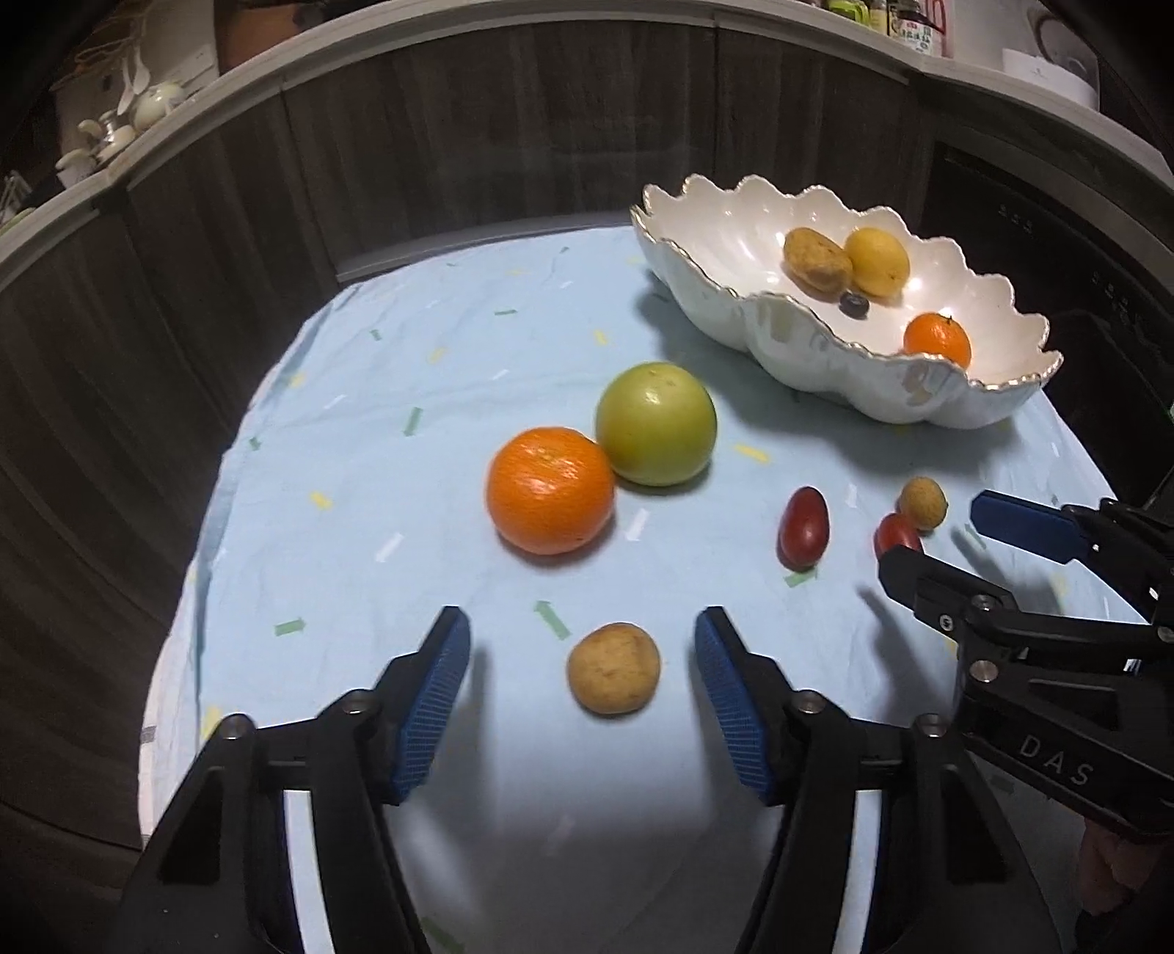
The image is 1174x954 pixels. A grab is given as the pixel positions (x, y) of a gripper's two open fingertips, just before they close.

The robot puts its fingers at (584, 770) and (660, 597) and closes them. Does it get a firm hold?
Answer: Yes

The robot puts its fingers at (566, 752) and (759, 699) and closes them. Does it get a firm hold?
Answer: No

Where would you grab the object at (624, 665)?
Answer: [[534, 666], [693, 679]]

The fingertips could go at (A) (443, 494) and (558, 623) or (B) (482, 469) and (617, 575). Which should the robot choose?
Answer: B

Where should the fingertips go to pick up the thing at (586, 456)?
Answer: [[485, 454], [625, 590]]

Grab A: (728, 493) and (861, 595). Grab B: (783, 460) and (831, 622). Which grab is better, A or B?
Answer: A

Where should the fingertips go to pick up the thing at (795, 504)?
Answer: [[749, 525], [846, 539]]

